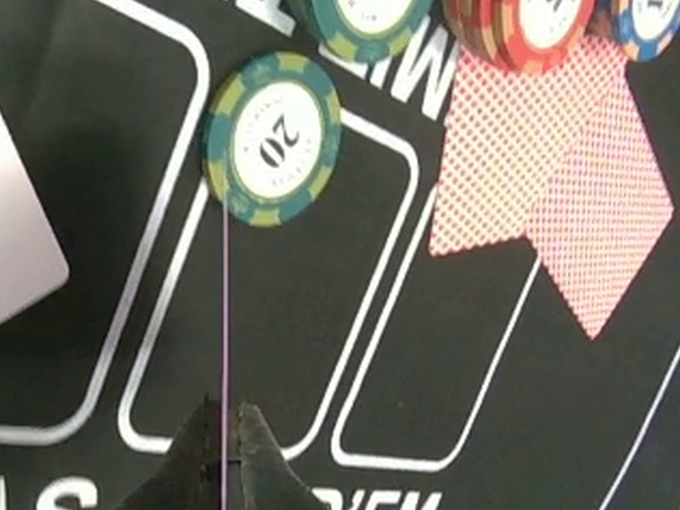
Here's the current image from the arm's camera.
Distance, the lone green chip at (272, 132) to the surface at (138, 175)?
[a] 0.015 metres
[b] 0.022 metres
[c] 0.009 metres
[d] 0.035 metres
[d]

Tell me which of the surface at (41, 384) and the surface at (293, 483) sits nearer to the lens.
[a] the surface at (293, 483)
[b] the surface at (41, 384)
[a]

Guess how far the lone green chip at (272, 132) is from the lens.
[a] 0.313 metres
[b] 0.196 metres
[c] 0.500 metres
[b]

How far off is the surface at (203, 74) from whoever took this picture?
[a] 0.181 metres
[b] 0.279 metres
[a]

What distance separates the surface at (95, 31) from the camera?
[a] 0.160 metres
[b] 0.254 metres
[a]

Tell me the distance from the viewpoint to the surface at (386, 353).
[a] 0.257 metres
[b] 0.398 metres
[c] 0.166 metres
[a]

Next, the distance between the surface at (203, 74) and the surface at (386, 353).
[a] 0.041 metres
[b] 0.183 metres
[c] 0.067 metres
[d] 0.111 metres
[d]

